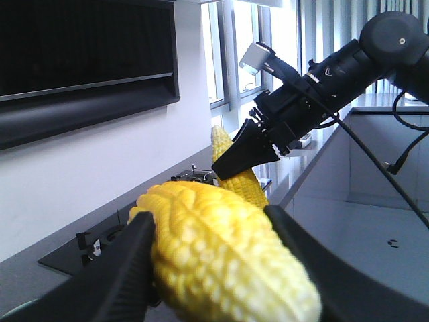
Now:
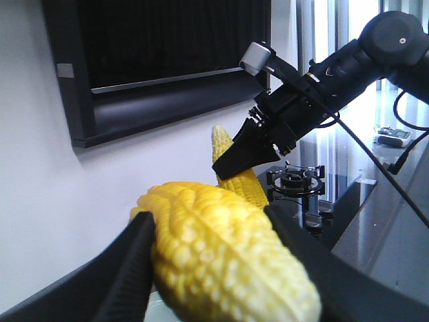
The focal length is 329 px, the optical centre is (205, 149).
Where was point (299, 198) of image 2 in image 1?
hidden
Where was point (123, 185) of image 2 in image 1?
[17, 190]
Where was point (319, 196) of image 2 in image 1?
hidden
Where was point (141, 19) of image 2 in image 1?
[25, 25]
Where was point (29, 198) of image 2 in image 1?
out of view
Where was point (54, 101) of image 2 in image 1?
out of view
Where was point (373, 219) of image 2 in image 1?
hidden
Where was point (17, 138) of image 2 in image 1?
out of view
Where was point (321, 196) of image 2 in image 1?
hidden
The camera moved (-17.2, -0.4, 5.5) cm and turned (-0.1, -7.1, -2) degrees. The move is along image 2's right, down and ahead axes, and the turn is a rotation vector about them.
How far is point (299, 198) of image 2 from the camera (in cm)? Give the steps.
Same point in image 1: hidden, so can't triangulate
Estimated depth ~ 102.7 cm
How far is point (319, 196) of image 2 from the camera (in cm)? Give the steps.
Same point in image 1: hidden, so can't triangulate
Estimated depth ~ 102.8 cm
